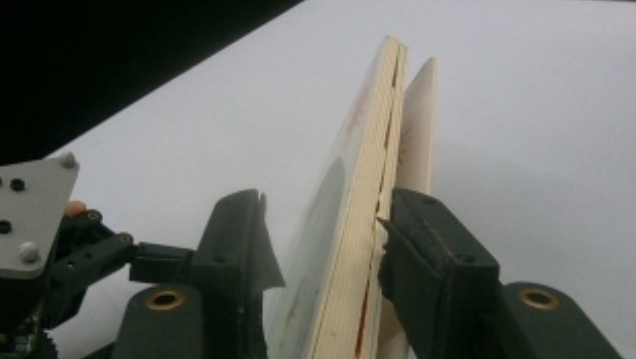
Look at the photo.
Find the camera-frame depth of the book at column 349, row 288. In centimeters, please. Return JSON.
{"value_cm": 9.3}

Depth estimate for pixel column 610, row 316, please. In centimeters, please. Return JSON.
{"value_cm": 19.9}

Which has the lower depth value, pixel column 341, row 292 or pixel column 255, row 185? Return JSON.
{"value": "pixel column 341, row 292"}

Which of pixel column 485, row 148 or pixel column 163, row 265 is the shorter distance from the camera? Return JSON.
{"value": "pixel column 163, row 265"}

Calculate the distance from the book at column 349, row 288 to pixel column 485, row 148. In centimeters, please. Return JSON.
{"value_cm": 23.1}

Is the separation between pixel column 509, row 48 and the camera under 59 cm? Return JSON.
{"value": true}

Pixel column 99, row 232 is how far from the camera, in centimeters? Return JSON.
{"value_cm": 22.9}

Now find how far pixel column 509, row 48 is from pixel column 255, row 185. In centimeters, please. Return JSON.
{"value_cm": 24.0}

